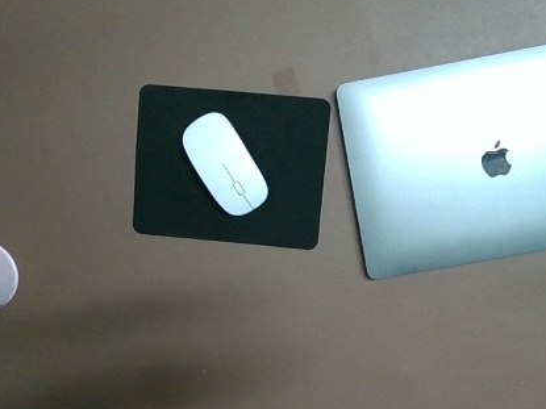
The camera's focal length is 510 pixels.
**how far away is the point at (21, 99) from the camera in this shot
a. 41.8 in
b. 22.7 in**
b

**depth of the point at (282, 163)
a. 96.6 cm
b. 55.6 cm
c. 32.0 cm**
b

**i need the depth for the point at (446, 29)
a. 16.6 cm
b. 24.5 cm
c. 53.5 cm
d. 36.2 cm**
c

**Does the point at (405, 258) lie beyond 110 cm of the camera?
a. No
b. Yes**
a

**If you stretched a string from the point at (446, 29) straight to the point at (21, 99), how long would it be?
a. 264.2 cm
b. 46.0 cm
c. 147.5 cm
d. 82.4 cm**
b

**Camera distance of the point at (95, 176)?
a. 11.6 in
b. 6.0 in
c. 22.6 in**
c

